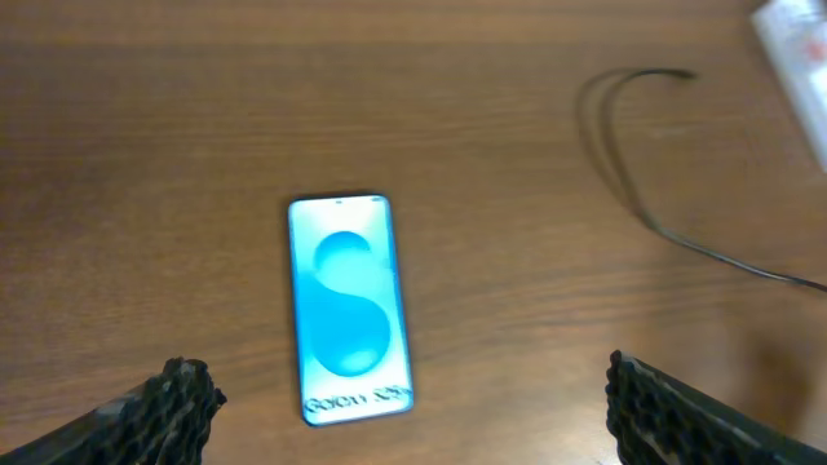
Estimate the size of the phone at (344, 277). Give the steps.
True size ≈ 15.8 cm
Endpoints: (337, 197), (359, 419)
Apparent size = √((359 - 337)² + (419 - 197)²) = 223 px
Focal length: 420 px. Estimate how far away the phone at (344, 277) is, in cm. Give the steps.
Depth = focal length × true size / apparent size = 420 × 15.8 / 223 = 29.8 cm
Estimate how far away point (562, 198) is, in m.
0.37
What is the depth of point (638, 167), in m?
0.39
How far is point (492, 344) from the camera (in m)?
0.32
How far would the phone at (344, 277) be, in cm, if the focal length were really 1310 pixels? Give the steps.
Depth = focal length × true size / apparent size = 1310 × 15.8 / 223 = 92.8 cm
